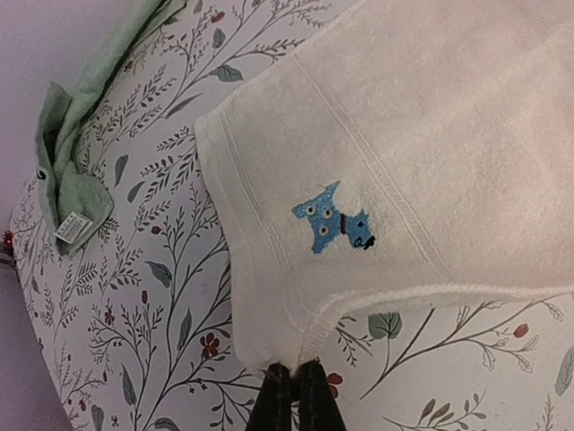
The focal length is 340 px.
(1) Please tell me whether the surface at 174,15 or the surface at 507,104 is farther from the camera.
Solution: the surface at 174,15
(2) Give the depth of the surface at 80,180 relative to the camera.
Solution: 279 mm
(3) What distance separates the surface at 242,168 from the camera?
Solution: 219 mm
(4) Which is the more distant of the surface at 161,175 and the surface at 390,416?
Solution: the surface at 161,175
(5) Determine the distance from the surface at 462,410 to the surface at 161,175.
Solution: 254 mm
(6) the depth at the surface at 462,410?
Solution: 129 mm
